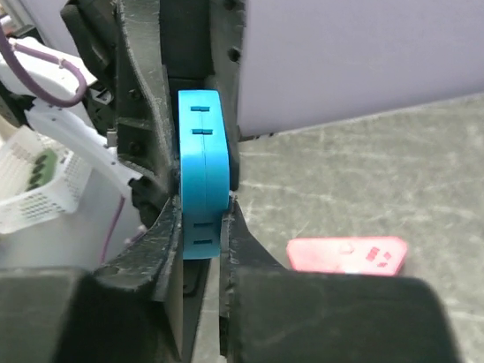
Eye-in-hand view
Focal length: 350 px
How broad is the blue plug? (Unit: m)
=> 0.017
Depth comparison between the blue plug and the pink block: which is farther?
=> pink block
